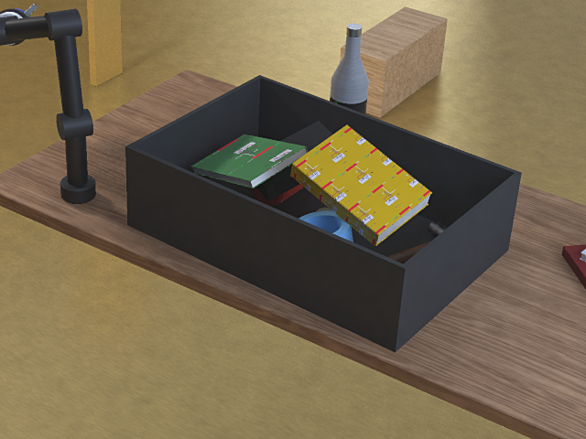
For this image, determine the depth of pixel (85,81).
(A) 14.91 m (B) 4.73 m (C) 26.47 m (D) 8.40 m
B
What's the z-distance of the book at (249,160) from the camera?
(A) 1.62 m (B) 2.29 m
B
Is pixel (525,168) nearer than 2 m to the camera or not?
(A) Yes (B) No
B
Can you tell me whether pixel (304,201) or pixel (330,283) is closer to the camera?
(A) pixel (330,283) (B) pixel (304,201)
A
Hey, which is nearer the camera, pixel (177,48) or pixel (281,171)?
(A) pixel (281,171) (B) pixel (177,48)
A
